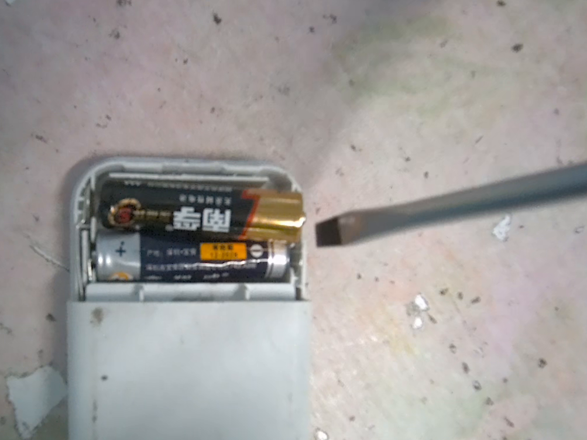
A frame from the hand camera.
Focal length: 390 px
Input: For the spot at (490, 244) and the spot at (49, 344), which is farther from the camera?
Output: The spot at (490, 244)
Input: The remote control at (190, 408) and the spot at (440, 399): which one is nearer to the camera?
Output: The remote control at (190, 408)
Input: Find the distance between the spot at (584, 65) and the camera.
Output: 139 millimeters
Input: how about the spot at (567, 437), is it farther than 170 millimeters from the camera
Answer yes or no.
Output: No
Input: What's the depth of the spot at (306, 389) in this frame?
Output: 90 millimeters
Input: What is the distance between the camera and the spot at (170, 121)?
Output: 96 millimeters
